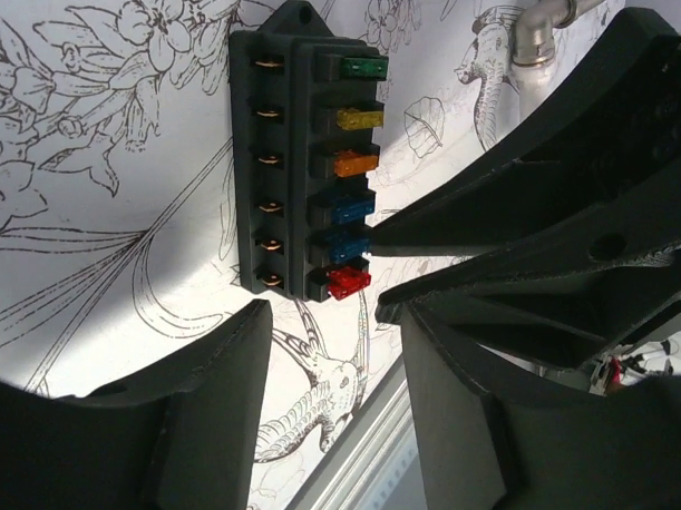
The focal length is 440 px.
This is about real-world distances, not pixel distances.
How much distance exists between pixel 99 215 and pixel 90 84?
36mm

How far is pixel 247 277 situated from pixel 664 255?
0.452 feet

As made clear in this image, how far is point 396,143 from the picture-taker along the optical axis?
22.6 centimetres

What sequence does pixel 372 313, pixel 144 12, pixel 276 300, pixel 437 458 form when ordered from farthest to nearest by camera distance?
pixel 372 313 → pixel 276 300 → pixel 144 12 → pixel 437 458

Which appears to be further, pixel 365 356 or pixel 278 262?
pixel 365 356

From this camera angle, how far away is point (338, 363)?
259 millimetres

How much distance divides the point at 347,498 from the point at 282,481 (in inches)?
4.24

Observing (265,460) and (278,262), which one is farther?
(265,460)

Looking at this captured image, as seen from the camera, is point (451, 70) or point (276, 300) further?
point (451, 70)

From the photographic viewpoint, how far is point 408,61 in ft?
0.685

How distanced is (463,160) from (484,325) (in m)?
0.156

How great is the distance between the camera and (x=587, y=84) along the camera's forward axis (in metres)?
0.144

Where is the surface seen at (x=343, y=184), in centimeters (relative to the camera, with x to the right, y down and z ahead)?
(0.1, -2.5, 15.7)

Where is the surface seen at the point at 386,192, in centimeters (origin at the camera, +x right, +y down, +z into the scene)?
(2.4, -3.4, 23.4)

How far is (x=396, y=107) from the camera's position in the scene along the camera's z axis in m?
0.215

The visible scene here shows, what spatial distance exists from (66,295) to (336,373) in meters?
0.167

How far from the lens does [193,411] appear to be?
7.1 cm

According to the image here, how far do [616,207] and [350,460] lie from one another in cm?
26.7

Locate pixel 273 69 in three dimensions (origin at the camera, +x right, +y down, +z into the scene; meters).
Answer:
(-0.021, -0.057, 0.135)

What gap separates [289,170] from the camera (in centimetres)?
14.6

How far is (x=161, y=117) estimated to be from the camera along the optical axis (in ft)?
0.421

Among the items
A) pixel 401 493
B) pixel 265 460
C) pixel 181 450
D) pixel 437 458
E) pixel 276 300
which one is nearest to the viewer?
pixel 181 450

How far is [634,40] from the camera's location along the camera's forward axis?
13.2cm
